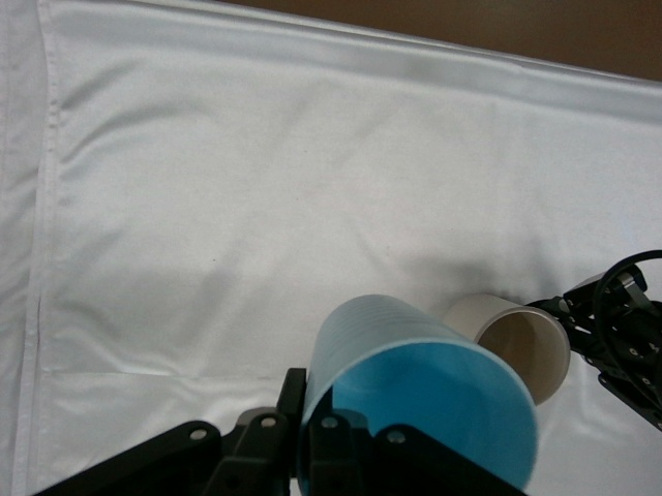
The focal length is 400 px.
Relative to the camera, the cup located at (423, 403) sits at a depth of 190 mm.
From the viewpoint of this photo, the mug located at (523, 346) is 394 mm away.
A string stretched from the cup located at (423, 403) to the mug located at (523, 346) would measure 251 mm.
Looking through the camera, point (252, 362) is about 411 mm away.
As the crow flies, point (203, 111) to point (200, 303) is 188 mm.
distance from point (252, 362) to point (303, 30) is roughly 333 mm
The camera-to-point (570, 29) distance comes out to 411 mm.
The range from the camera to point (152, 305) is 397 mm.
